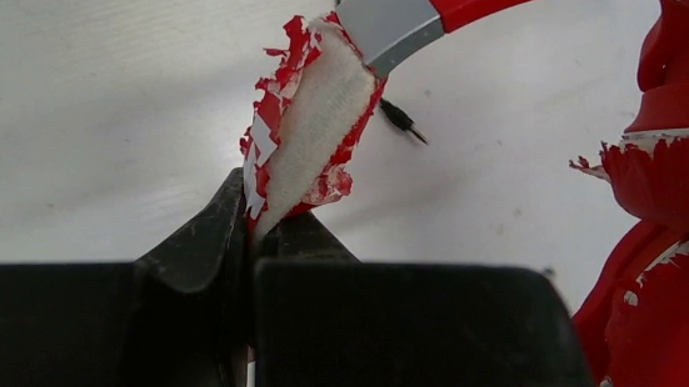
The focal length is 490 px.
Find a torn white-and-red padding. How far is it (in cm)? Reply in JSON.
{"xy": [314, 107], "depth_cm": 8.6}
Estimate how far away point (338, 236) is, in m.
0.272
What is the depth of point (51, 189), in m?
0.226
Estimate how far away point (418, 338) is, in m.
0.031
